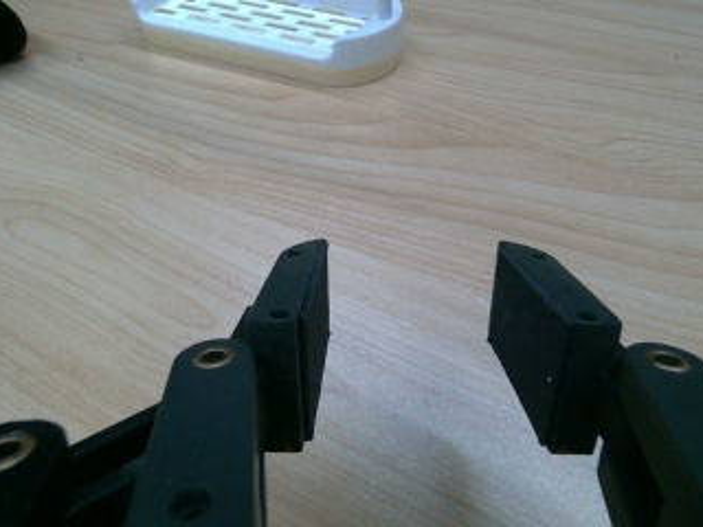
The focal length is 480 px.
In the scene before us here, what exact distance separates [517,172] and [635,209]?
0.047m

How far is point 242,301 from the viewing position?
15.9cm

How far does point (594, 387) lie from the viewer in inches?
2.88

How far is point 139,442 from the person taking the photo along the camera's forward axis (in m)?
0.068

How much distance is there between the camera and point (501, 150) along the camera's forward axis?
0.204m

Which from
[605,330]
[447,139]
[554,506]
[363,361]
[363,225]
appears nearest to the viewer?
[605,330]

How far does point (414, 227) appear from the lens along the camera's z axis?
17.7cm

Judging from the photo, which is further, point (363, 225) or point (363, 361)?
point (363, 225)

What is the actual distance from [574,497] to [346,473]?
0.057 metres

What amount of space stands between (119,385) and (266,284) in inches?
3.26

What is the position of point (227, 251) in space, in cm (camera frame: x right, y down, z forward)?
(-4.4, -0.4, 17.4)

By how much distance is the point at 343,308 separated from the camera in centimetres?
15.5

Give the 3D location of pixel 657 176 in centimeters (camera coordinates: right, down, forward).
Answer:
(12.5, -3.5, 18.8)

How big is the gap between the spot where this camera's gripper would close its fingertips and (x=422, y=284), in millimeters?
49

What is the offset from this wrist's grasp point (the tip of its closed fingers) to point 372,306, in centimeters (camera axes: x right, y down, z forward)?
(-0.7, 0.7, 4.3)

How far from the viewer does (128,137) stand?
0.224 m

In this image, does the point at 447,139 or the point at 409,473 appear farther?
the point at 447,139

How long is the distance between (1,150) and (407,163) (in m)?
0.184

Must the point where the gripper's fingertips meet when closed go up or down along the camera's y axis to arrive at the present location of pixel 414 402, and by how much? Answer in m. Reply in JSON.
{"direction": "down", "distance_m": 0.032}

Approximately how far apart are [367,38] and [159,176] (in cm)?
11.7

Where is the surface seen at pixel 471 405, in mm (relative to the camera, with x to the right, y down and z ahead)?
(33, 39, 131)

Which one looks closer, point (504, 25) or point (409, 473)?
point (409, 473)

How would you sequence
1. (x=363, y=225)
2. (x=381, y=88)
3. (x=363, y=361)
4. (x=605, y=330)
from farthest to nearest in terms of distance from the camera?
(x=381, y=88) > (x=363, y=225) > (x=363, y=361) > (x=605, y=330)

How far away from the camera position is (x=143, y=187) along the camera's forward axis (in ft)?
0.656

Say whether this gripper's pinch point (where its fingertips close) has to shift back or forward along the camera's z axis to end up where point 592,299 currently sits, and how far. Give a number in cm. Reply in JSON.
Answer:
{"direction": "back", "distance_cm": 3.6}

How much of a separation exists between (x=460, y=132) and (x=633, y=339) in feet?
0.380

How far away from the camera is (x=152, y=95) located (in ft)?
0.811
